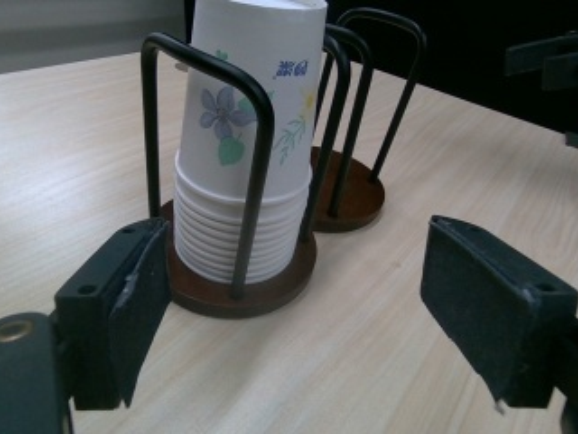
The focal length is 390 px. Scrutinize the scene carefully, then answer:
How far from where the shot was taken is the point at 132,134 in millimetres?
342

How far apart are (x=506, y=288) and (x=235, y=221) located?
12.9cm

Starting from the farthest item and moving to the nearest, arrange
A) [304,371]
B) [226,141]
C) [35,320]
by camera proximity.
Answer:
1. [304,371]
2. [226,141]
3. [35,320]

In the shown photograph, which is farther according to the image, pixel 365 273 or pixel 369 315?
pixel 365 273

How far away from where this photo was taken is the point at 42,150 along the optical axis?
29.7 cm

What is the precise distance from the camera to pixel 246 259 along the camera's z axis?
7.25 inches

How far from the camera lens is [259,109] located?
5.30 inches

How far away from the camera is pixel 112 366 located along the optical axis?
66 mm

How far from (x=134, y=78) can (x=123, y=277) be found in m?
0.437

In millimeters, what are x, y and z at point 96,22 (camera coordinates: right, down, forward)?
(-722, -730, 1402)

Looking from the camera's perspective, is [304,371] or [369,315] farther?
[369,315]

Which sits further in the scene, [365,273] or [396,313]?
[365,273]

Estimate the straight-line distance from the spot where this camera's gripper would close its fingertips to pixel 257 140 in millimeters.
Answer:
47

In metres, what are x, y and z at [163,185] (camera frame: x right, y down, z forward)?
(-0.096, -0.024, 0.290)

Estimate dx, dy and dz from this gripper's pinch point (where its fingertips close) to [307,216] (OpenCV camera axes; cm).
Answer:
(1.0, -0.7, 12.4)

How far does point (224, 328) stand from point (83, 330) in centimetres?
14.2

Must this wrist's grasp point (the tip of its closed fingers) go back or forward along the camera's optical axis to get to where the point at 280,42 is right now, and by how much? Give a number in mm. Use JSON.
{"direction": "forward", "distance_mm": 32}

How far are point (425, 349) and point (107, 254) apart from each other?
18.6 cm

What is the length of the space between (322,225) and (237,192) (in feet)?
0.353

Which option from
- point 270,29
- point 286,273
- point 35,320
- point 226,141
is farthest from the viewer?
point 286,273

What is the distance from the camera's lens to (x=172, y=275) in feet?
0.677

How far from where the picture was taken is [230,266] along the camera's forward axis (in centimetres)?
20.2

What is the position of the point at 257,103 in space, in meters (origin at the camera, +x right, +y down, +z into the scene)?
(-0.011, -0.039, 0.133)

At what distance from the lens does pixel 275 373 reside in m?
0.186

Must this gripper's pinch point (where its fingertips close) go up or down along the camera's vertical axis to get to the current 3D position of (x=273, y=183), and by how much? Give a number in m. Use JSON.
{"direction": "up", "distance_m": 0.022}

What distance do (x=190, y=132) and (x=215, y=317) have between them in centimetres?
9.7

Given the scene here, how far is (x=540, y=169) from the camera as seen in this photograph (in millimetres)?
425
